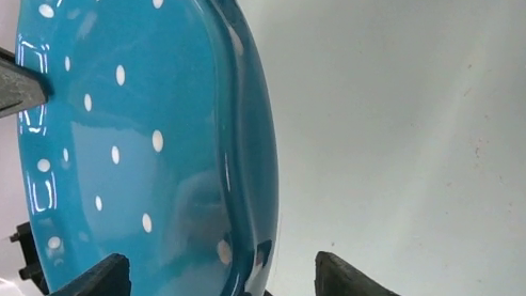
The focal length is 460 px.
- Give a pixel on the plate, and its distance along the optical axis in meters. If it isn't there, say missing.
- column 141, row 153, 0.17 meters
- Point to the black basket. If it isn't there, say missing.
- missing
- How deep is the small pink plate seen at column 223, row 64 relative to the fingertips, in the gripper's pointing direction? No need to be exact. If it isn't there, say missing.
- missing
